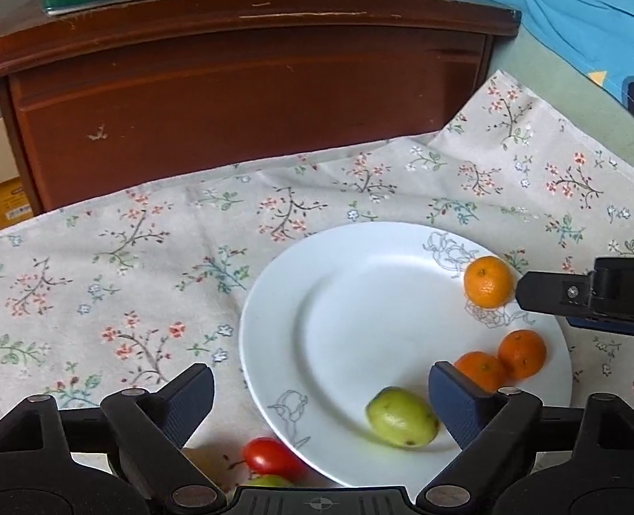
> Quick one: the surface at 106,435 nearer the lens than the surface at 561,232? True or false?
True
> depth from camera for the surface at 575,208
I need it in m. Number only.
0.347
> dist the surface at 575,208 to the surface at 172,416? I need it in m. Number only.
0.378
